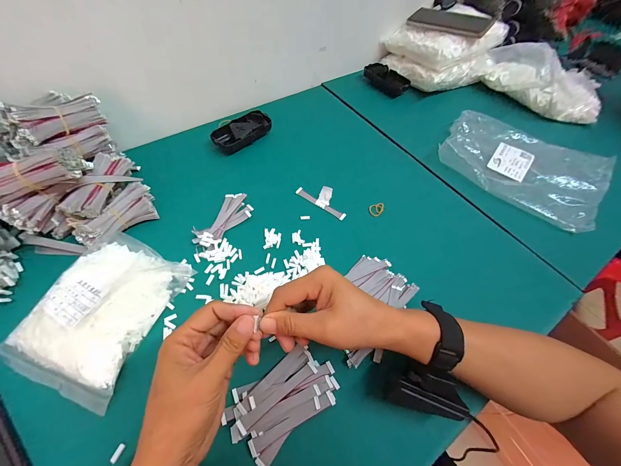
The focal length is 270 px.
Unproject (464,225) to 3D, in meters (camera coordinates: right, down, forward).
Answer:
(0.268, -0.013, 0.464)

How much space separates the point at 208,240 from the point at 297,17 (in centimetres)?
49.7

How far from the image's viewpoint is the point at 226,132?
47.6cm

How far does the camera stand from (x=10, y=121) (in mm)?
307

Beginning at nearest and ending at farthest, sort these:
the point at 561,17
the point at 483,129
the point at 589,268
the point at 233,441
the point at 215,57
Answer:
1. the point at 233,441
2. the point at 589,268
3. the point at 483,129
4. the point at 215,57
5. the point at 561,17

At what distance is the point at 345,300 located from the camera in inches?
8.86

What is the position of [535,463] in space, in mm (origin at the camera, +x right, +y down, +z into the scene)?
(618, 634, 731)

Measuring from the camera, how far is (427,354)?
9.47 inches

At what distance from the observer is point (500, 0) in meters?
0.624

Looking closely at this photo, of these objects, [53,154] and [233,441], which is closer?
[233,441]

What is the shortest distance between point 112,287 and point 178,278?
0.230 ft

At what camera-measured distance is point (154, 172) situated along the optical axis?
447 millimetres

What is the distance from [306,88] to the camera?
0.606 m

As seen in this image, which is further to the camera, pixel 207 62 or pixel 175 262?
pixel 207 62

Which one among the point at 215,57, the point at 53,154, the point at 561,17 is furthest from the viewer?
the point at 561,17

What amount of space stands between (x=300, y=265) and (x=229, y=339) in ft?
0.511

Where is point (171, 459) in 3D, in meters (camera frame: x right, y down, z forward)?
(-0.093, 0.150, 0.177)

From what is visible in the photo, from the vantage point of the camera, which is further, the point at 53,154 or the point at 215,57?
the point at 215,57

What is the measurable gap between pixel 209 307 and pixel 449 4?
0.839m

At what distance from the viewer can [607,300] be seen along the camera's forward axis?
1098 millimetres

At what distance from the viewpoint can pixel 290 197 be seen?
42.1 centimetres

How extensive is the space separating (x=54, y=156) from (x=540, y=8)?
1.270 meters

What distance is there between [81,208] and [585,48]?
53.58 inches
